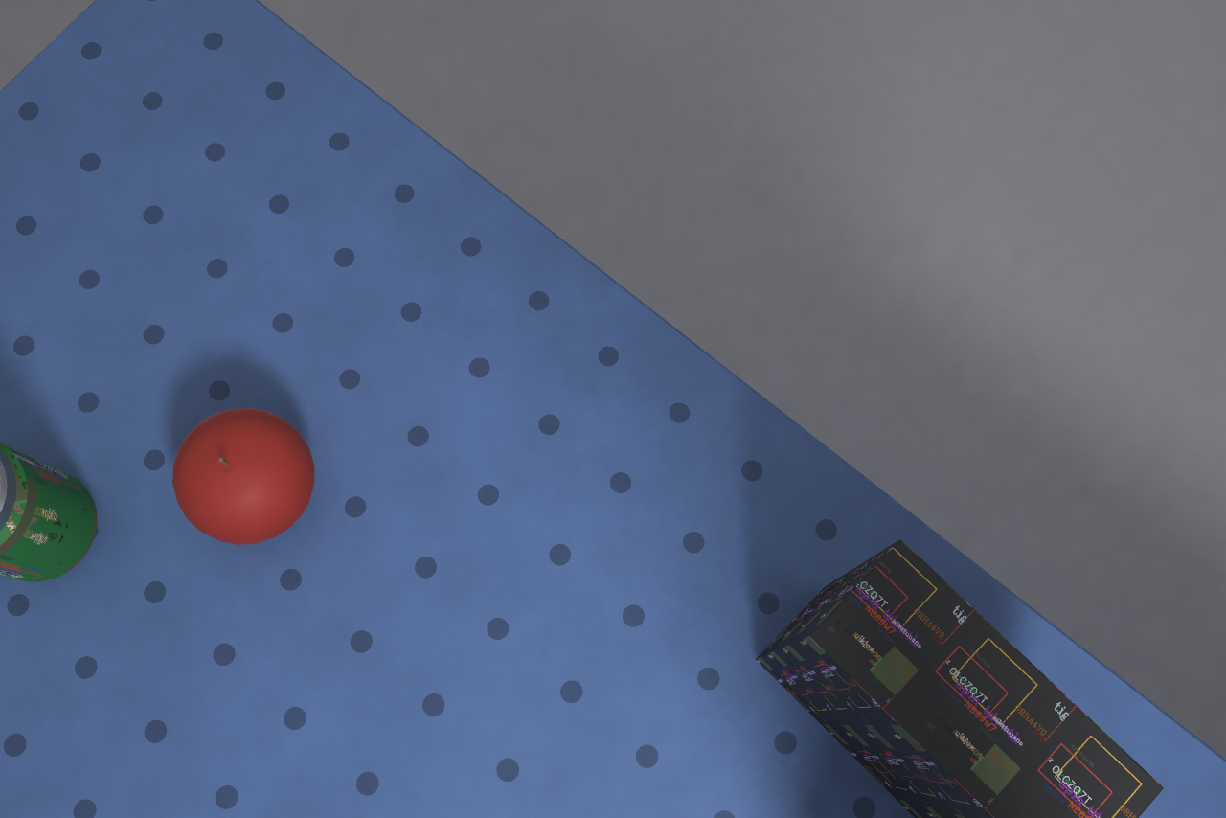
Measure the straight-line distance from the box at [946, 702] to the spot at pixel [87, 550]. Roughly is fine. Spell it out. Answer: Fifty-two centimetres.
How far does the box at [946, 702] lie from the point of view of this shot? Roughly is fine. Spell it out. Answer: Fifty-six centimetres.
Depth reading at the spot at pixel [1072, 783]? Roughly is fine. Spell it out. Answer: Fifty-five centimetres.
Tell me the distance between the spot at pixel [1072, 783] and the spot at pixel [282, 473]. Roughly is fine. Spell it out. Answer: Forty-five centimetres.
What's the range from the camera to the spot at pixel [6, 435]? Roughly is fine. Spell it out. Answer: Eighty centimetres.
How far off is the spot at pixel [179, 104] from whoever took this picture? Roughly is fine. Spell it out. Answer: Eighty-five centimetres.
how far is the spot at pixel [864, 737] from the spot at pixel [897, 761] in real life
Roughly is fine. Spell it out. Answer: Three centimetres.
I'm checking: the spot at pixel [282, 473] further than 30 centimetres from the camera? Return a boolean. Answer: True
